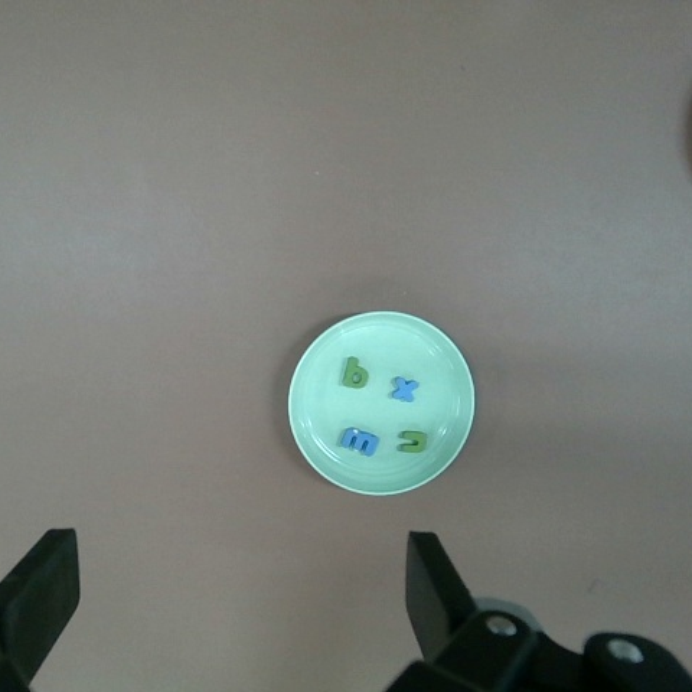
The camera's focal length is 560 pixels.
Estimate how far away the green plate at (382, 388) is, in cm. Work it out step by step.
Physical span ≈ 19.9 cm
Edges: (289, 403), (473, 403)
Span in pixels = 473 - 289 = 184 px
Distance from the camera = focal length * physical span / span in pixels = 560 * 19.9 / 184 = 60.6 cm
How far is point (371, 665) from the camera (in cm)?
65.8
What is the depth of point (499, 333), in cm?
61.8
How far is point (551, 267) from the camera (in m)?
0.611
